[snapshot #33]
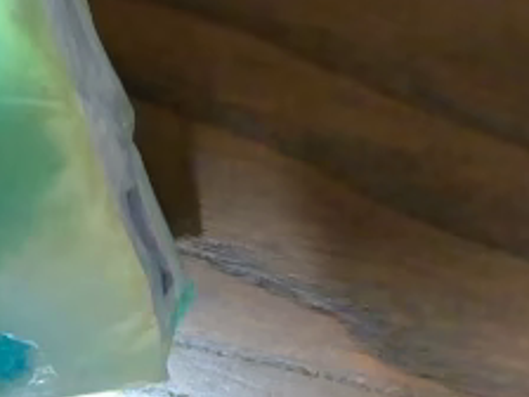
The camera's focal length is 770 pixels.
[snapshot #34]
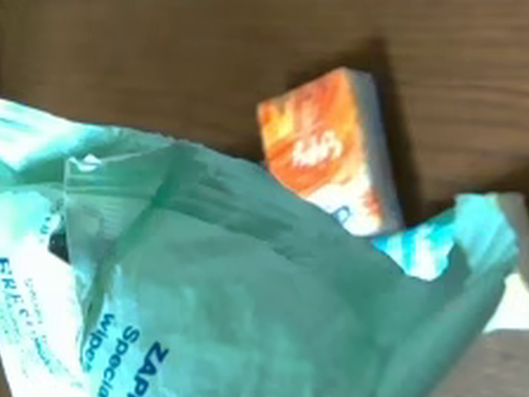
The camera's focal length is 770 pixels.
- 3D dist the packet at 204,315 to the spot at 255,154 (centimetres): 32.8
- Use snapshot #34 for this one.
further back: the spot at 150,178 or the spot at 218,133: spot at 218,133
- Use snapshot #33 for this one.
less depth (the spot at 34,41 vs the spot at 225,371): spot at 34,41
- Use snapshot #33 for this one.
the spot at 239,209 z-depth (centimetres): 10.0
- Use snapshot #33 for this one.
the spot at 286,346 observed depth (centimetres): 10.5
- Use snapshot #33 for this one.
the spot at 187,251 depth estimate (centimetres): 10.1
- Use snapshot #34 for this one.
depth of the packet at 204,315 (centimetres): 7.0
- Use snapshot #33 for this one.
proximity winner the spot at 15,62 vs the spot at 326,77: spot at 15,62
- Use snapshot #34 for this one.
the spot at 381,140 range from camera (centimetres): 34.2
